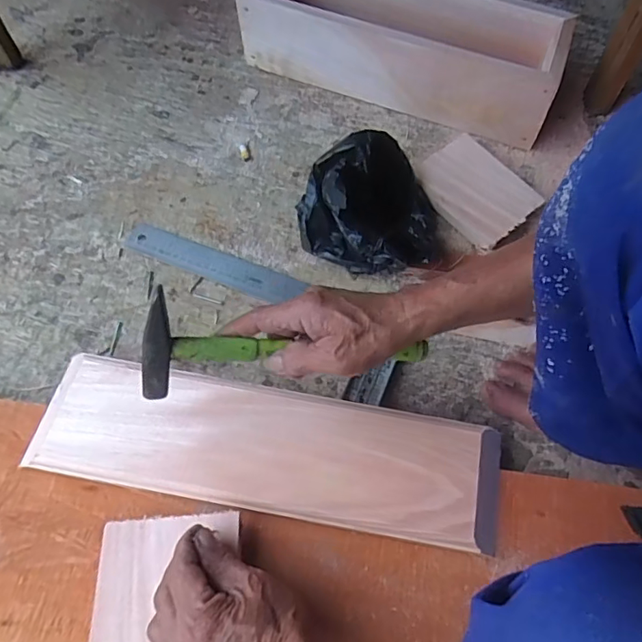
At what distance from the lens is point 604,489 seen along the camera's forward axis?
48.3 cm

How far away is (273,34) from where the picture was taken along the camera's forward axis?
0.70 meters

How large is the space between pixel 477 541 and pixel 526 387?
0.547ft

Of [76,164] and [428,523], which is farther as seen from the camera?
[76,164]

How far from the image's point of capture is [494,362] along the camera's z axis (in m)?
0.57

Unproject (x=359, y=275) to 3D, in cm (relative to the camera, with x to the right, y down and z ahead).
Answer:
(4.7, -5.4, 62.3)

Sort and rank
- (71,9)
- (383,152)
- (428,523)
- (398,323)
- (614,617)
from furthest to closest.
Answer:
(71,9) → (383,152) → (428,523) → (398,323) → (614,617)

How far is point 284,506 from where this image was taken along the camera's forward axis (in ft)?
1.55

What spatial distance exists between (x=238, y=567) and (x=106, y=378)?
0.723 feet

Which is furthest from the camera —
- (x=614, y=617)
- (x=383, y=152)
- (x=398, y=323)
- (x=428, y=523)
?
(x=383, y=152)

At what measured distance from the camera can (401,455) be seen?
19.11 inches

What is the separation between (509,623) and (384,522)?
1.068ft

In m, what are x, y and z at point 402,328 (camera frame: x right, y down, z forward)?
(0.064, 0.005, 0.407)

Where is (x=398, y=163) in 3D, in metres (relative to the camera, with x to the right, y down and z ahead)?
(0.093, -0.186, 0.608)

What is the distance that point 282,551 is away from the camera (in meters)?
0.48

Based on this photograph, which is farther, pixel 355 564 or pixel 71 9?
pixel 71 9

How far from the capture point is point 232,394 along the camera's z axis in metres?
0.51

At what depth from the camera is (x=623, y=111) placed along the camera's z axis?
22.3 cm

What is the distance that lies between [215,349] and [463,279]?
0.672 feet

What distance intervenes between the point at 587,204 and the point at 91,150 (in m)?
0.66

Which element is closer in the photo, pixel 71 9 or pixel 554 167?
pixel 554 167

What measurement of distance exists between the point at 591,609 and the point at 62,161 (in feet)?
2.46

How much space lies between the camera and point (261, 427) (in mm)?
500
